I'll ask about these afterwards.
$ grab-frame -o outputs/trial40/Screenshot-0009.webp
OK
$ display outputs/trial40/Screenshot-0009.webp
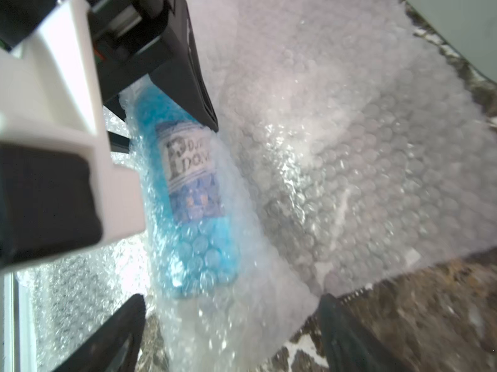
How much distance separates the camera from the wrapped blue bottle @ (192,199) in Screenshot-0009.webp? 13.0 cm
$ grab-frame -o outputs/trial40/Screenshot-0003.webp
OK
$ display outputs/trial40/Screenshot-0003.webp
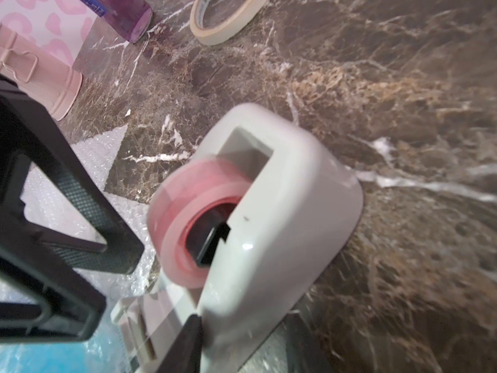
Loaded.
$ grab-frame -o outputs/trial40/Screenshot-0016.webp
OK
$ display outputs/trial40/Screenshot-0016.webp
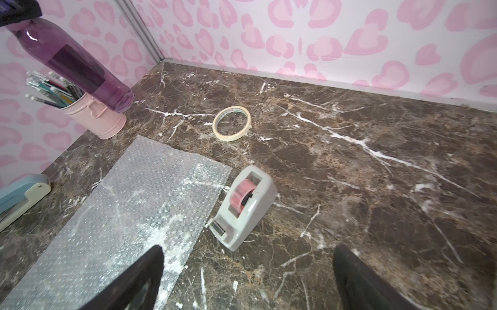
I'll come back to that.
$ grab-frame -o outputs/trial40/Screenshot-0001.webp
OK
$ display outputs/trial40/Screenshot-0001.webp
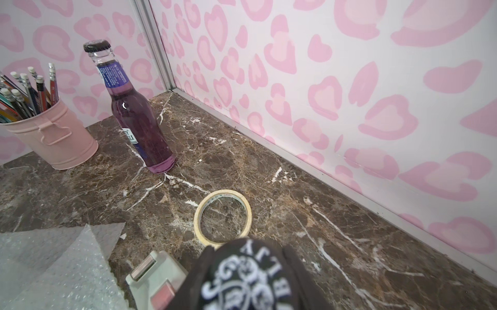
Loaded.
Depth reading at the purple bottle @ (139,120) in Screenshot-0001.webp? 27.1 cm
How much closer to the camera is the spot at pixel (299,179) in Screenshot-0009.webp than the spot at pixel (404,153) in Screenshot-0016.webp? 10.6 cm
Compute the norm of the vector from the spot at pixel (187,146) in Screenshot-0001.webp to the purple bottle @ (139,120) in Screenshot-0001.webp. 13.8 cm
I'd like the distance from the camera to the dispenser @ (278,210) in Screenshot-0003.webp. 7.6 cm
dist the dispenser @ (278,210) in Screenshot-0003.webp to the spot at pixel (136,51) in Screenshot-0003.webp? 33.9 cm
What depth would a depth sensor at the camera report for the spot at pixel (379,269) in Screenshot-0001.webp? 22.6 cm
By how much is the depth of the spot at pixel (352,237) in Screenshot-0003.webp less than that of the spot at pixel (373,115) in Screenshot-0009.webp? 6.8 cm
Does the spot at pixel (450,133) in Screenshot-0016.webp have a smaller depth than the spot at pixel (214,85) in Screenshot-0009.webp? No
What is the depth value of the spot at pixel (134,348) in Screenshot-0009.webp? 8.2 cm
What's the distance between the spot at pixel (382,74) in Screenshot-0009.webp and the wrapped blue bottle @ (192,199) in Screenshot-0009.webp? 17.9 cm
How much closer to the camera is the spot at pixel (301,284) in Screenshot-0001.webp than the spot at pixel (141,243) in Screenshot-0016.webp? 24.5 cm
